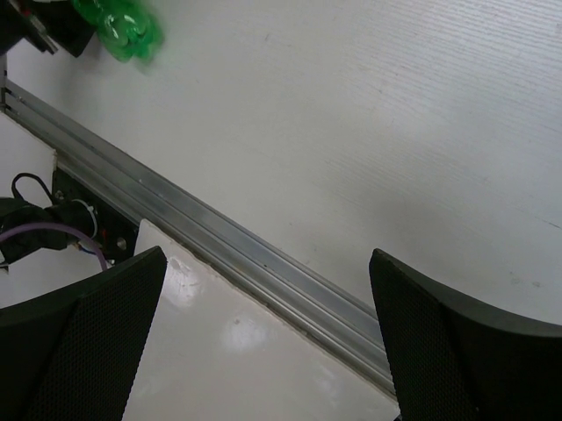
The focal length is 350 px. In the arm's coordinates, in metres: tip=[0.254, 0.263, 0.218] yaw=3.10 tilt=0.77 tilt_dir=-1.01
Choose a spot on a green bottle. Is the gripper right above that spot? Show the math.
Green bottle: at (129, 32)
Spot straight below the gripper: (379, 182)
Error right in the image ≈ -0.276 m
Error up in the image ≈ 0.149 m
Image right, in the arm's axes = (cos(yaw), sin(yaw)) = (cos(3.10), sin(3.10)) = (-0.999, 0.042)
Image up, in the arm's axes = (-sin(yaw), cos(yaw)) = (-0.042, -0.999)
Move = error right * image right + error up * image up = -0.276 * (-0.999, 0.042) + 0.149 * (-0.042, -0.999) = (0.269, -0.160) m
Target = tip + move = (0.254, 0.263) + (0.269, -0.160) = (0.523, 0.103) m
Distance to move = sqrt(0.269^2 + (-0.160)^2) = 0.313 m
Lined up (within 0.02 m)? 0.313 >= 0.02, so no
